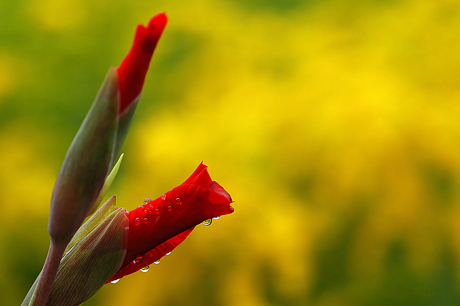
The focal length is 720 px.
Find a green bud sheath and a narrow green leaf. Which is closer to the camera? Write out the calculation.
Green bud sheath: pixel (85, 164), depth ≈ 16.8 cm
Narrow green leaf: pixel (106, 185), depth ≈ 19.1 cm
Compare the depths: 16.8 < 19.1
Answer: green bud sheath
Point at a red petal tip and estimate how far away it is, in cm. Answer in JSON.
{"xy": [139, 60], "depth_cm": 16.2}
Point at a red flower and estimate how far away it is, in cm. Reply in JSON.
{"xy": [171, 219], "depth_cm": 19.5}
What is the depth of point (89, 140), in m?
0.166
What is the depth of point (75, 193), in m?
0.171
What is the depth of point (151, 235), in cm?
19.6
